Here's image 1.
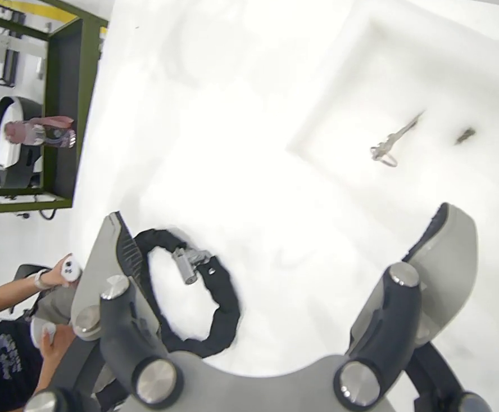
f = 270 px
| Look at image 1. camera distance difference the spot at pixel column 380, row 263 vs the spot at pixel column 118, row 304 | 15.4 centimetres. |
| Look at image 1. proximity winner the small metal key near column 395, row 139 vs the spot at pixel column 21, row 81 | The small metal key near column 395, row 139. |
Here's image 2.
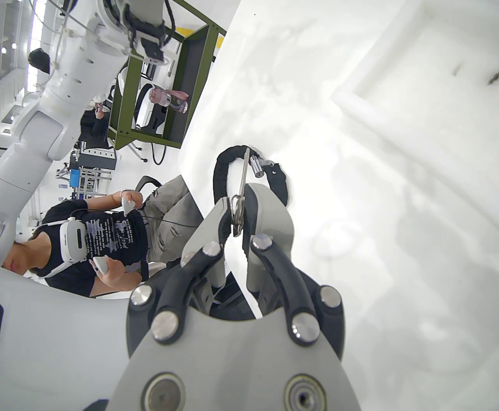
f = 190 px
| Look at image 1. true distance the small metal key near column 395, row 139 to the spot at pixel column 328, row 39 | 12.2 centimetres. |
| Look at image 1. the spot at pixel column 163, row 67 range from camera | 40.3 centimetres. |
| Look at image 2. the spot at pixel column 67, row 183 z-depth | 407.0 centimetres. |
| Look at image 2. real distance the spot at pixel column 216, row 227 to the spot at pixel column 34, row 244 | 94.4 centimetres. |
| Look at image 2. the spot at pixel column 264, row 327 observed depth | 5.9 centimetres. |
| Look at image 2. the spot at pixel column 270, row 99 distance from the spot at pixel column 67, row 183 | 540.7 centimetres. |
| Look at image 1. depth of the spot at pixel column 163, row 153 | 41.9 centimetres. |
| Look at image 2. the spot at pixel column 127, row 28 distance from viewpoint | 20.6 centimetres. |
